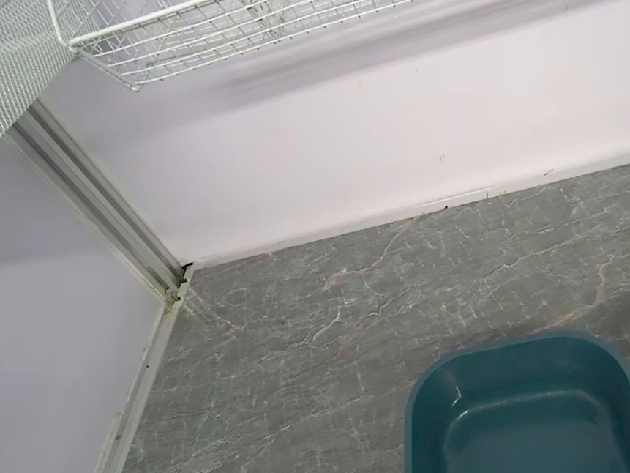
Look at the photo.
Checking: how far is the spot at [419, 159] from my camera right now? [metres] 0.589
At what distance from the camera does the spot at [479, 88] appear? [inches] 20.7
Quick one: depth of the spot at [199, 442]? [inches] 20.1
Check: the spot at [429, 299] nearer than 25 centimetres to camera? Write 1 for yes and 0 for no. 0
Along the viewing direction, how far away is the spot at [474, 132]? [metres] 0.555
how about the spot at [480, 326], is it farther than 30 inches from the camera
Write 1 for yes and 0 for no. 0
